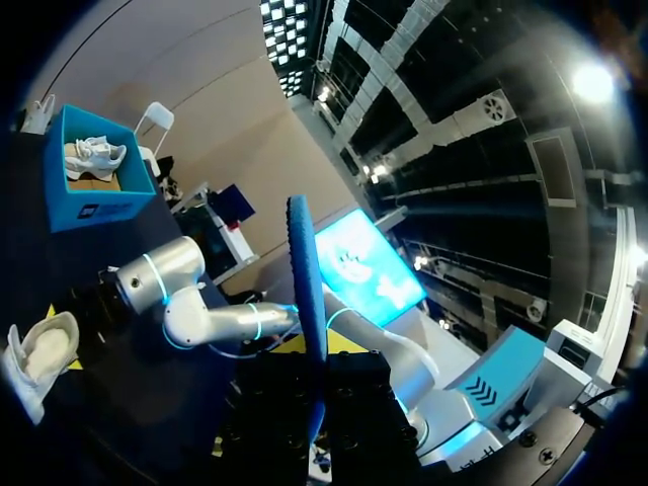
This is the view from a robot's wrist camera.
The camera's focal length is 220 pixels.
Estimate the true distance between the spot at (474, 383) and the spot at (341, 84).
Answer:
Approx. 7.464 m.
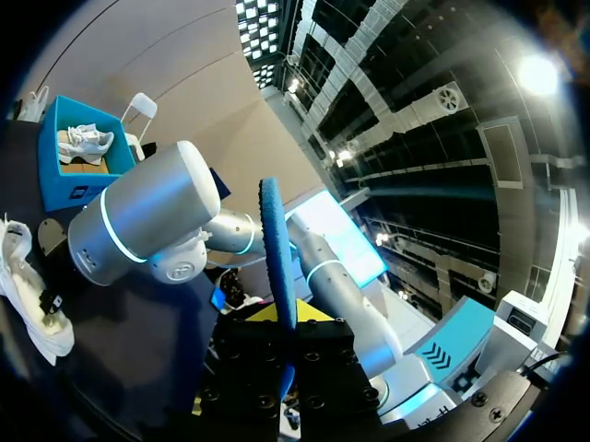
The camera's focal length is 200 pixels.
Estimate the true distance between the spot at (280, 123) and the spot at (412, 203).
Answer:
Approx. 5.189 m.
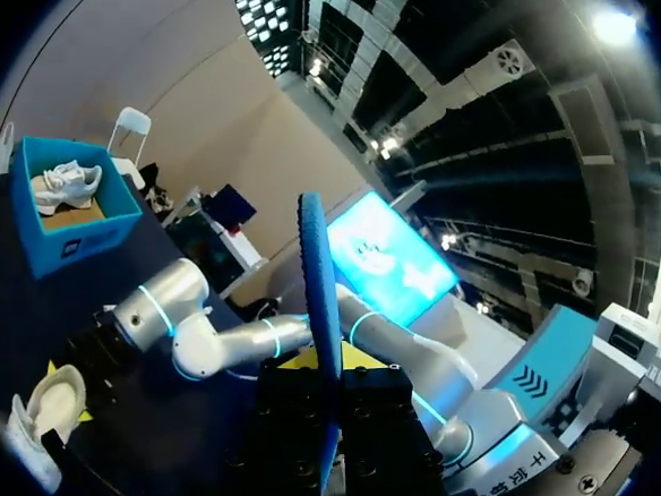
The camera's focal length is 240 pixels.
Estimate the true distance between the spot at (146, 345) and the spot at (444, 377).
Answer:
Approx. 0.453 m.
